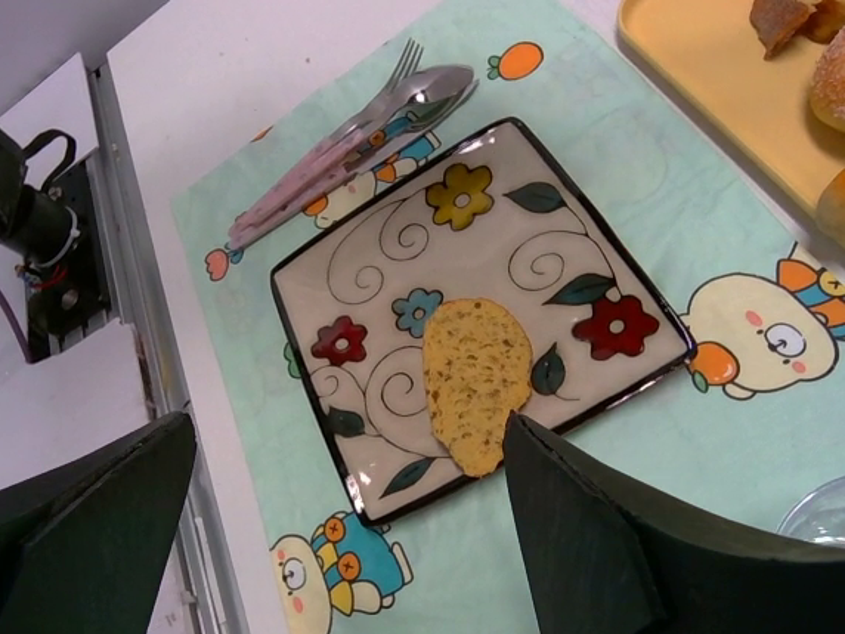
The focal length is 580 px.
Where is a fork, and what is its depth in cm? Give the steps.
Location: (302, 173)
Opposite edges: (251, 227), (421, 48)
Span in the image = √((421 − 251)² + (227 − 48)²) = 247 px
Real span ≈ 20.3 cm
Depth = focal length × real span ÷ span in the image = 580 × 20.3 ÷ 247 = 47.7 cm
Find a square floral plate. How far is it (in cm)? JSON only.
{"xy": [492, 222], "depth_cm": 38.1}
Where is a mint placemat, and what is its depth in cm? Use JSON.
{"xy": [433, 627], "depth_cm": 32.1}
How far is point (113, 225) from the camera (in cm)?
57.3
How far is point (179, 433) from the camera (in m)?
0.14
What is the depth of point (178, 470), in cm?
13.4
